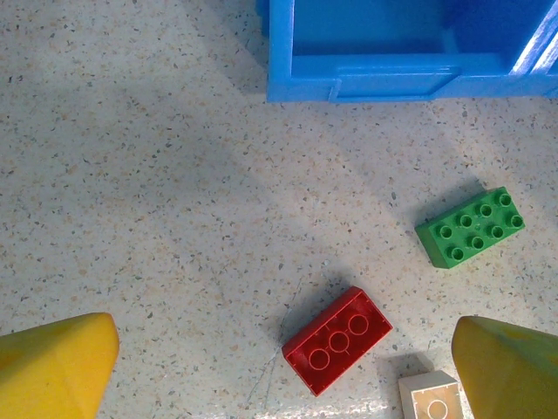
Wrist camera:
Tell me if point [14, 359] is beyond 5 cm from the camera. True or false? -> true
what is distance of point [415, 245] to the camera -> about 24.0 cm
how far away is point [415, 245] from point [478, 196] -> about 5.6 cm
